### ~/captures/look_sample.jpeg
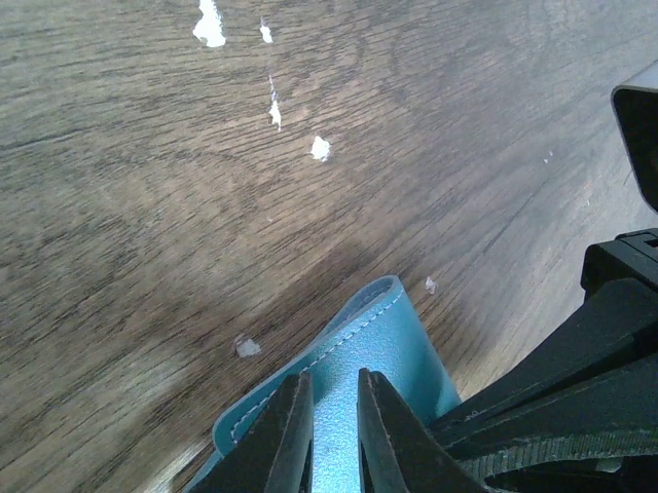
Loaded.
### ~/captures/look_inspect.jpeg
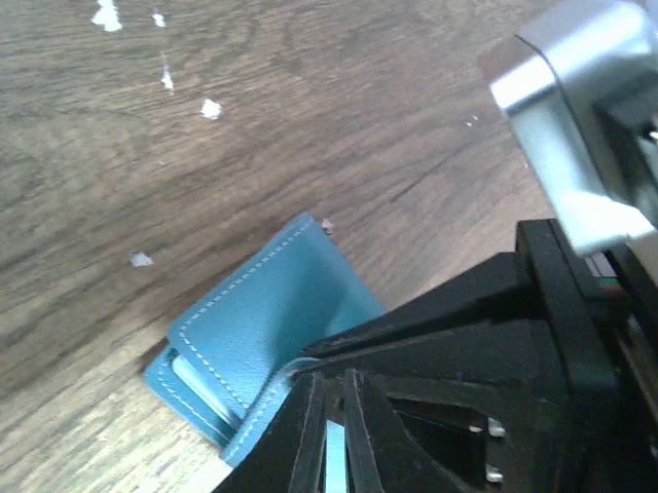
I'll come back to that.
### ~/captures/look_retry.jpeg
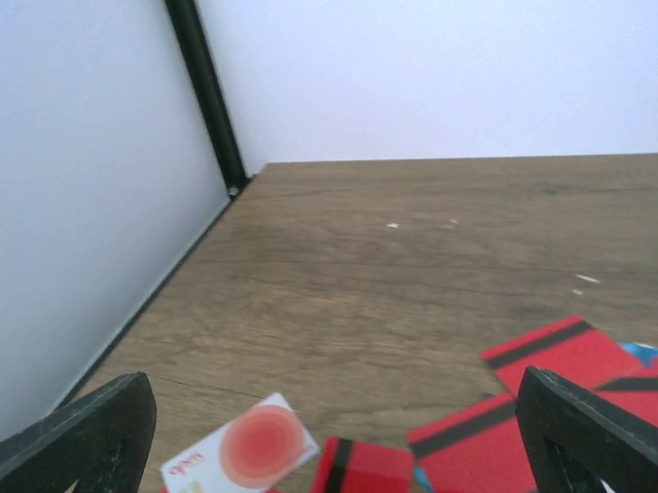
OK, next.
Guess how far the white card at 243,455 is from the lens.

25.1 centimeters

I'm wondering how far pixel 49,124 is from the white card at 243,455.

32.7 centimeters

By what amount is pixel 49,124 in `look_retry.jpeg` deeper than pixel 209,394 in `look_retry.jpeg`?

6.2 centimeters

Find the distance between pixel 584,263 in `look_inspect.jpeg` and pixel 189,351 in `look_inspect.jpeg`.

11.9 centimeters

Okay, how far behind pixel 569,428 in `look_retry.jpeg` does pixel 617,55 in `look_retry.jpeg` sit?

35.8 centimeters

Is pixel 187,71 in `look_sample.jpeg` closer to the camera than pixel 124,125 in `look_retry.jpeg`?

Yes

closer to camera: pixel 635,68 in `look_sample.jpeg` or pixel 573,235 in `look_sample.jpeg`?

Pixel 573,235 in `look_sample.jpeg`

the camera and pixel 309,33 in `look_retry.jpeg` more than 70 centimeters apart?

No

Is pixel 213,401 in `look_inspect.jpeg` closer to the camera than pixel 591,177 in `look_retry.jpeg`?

Yes

